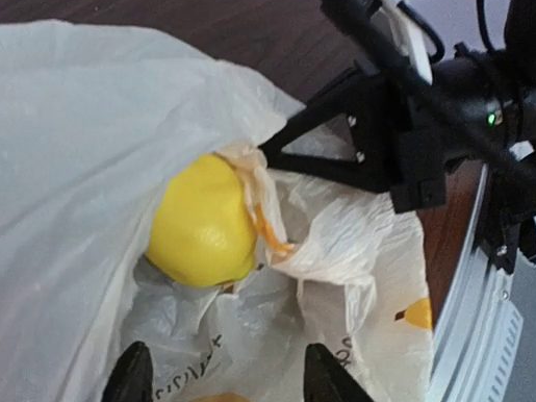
Do I correct left or right to get aligned with the yellow lemon-like fruit at <202, 231>? Format: JSON Answer: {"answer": "left"}
how much further forward from fingertips to the yellow lemon-like fruit at <202, 231>
[centimeters] Format: JSON Answer: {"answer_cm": 7.4}
